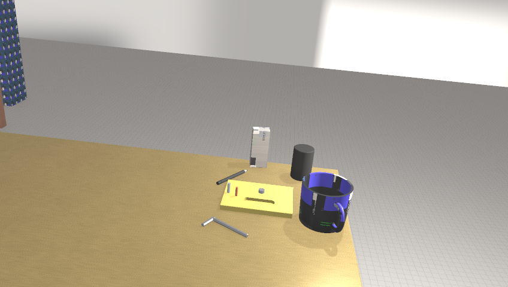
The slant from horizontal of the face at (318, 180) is 88 deg.
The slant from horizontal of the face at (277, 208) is 1 deg.
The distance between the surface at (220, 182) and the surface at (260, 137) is 15 centimeters.
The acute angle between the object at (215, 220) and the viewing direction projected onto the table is 56 deg.
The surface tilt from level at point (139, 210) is 0 deg.
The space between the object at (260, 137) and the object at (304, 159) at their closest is 6 centimeters.
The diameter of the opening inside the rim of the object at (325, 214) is 9 centimeters.
